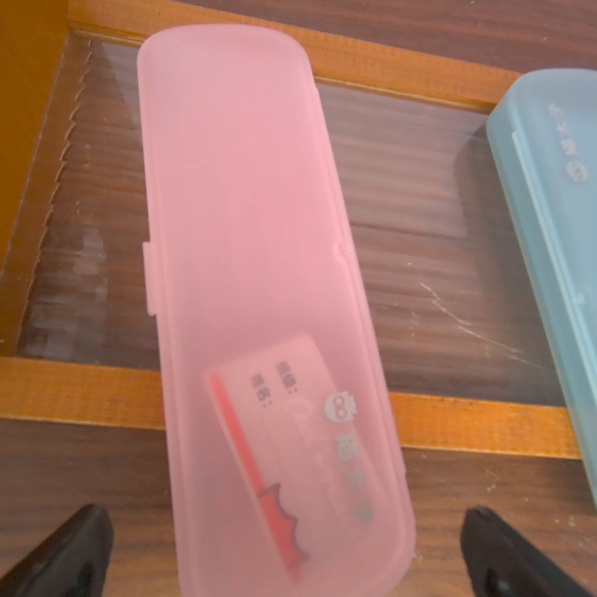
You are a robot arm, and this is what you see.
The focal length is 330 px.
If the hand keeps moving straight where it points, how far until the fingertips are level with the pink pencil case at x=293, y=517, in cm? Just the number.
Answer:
0.5
